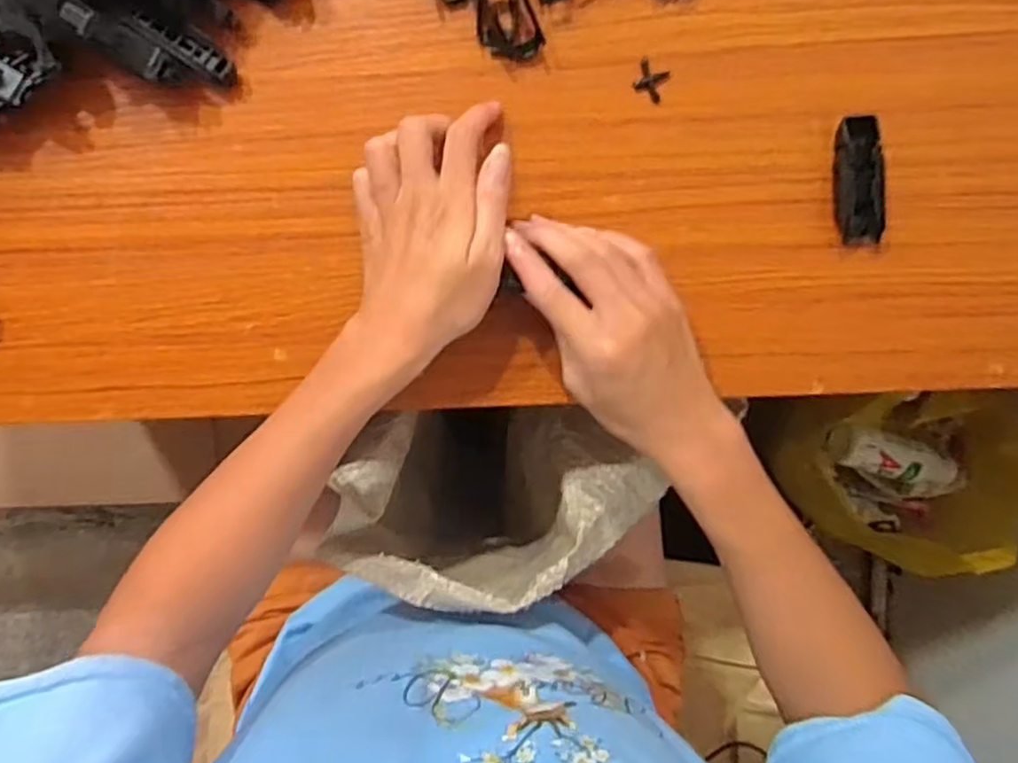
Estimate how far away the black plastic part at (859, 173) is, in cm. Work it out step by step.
Edge pixels: (857, 115), (860, 247)
Physical size ≈ 7.2 cm
Apparent size = √((860 − 857)² + (247 − 115)²) = 132 px
Focal length ≈ 710 px
Distance from the camera = focal length × physical size / apparent size = 710 × 7.2 / 132 = 38.7 cm
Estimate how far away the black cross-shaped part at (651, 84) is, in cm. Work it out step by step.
Edge pixels: (648, 58), (635, 92)
Physical size ≈ 2.0 cm
Apparent size = √((648 − 635)² + (92 − 58)²) = 36 px
Distance from the camera = focal length × physical size / apparent size = 710 × 2.0 / 36 = 39.4 cm
